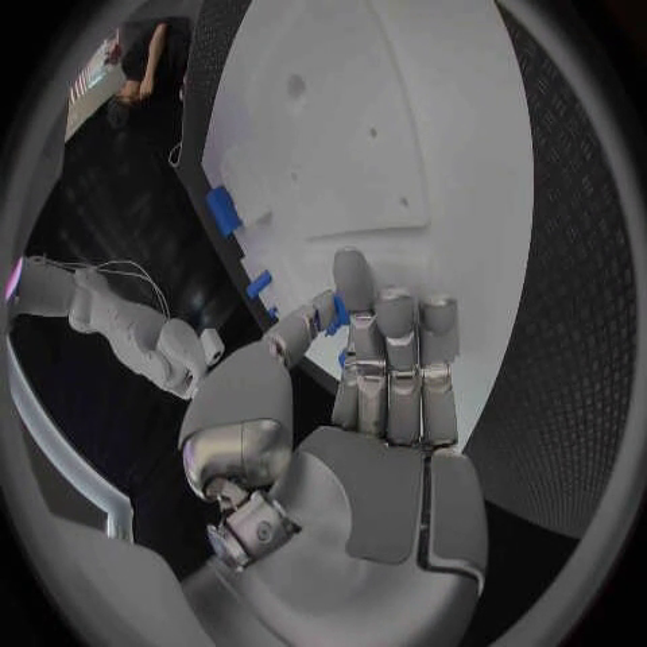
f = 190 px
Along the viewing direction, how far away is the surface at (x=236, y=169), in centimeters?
The surface at (x=236, y=169) is at a depth of 15.5 cm.
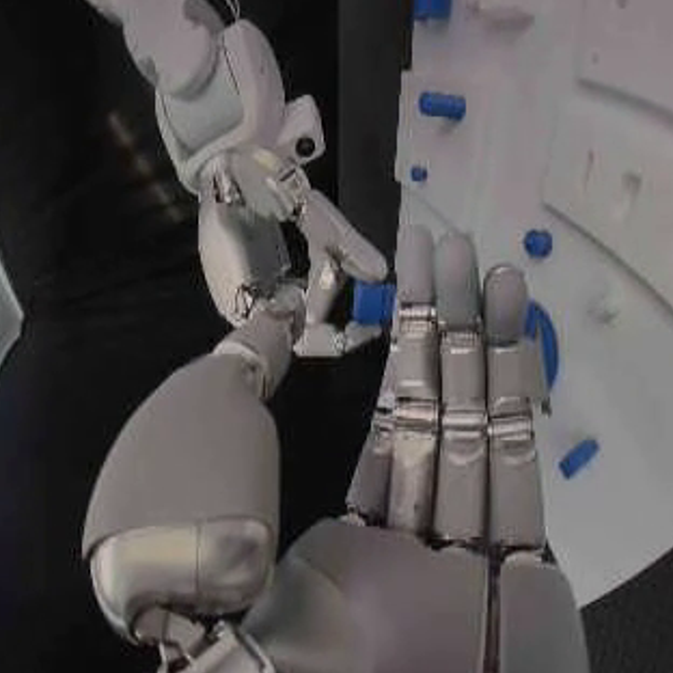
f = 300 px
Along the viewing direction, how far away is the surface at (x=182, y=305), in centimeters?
The surface at (x=182, y=305) is at a depth of 108.3 cm.
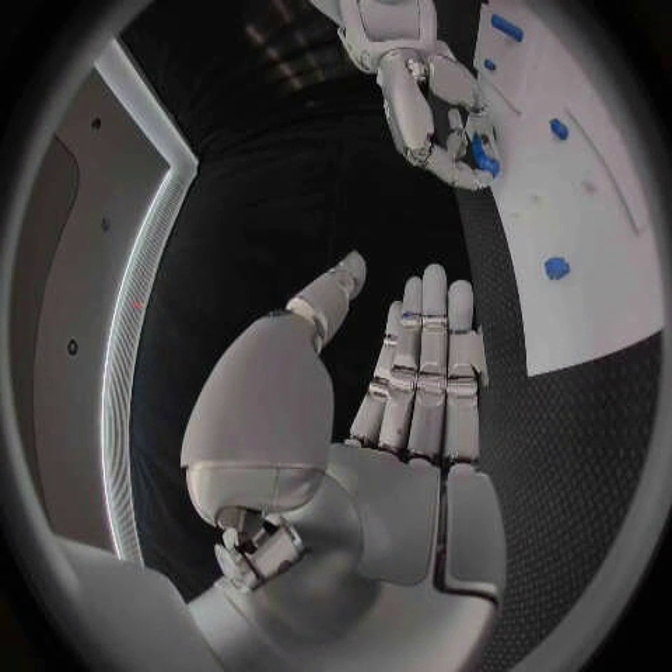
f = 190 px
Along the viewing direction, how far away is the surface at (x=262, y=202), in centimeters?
The surface at (x=262, y=202) is at a depth of 83.1 cm.
